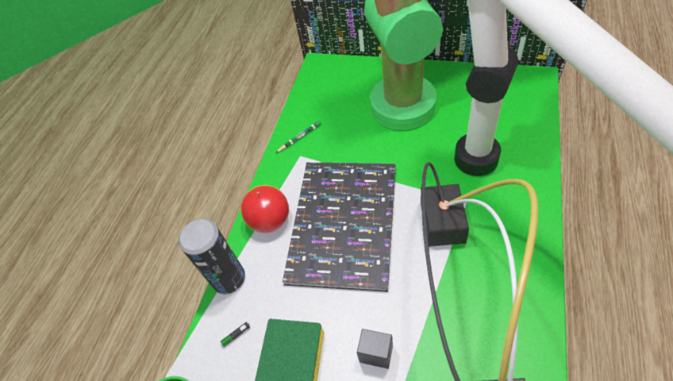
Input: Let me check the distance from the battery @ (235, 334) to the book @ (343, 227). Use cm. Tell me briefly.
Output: Estimated: 22.1cm.
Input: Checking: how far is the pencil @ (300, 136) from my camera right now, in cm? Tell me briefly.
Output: Around 85.1cm.
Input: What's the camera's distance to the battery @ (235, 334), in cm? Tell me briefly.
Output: 64.1cm.
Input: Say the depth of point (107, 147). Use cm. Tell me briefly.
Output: About 197.3cm from the camera.
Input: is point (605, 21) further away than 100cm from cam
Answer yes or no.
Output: yes
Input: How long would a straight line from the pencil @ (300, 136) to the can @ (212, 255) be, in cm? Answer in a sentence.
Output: It's about 32.6cm.
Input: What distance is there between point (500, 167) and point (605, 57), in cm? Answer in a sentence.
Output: My estimate is 33.6cm.
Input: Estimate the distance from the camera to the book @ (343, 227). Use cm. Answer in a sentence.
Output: The camera is 72.0cm from the book @ (343, 227).
